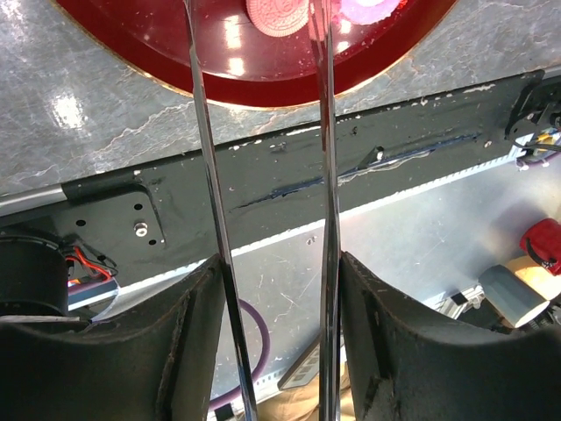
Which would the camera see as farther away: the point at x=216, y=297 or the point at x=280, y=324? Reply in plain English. Of the point at x=216, y=297 and the point at x=280, y=324, the one farther from the camera is the point at x=280, y=324.
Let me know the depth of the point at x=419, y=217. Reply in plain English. The point at x=419, y=217 lies at roughly 18.4 in from the camera.
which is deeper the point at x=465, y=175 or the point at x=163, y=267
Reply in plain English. In terms of distance to the camera, between the point at x=465, y=175 and the point at x=163, y=267 the larger belongs to the point at x=465, y=175.
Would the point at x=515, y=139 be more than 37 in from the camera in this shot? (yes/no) No
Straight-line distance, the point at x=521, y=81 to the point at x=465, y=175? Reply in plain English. Going straight from the point at x=521, y=81 to the point at x=465, y=175 covers 4.9 in.
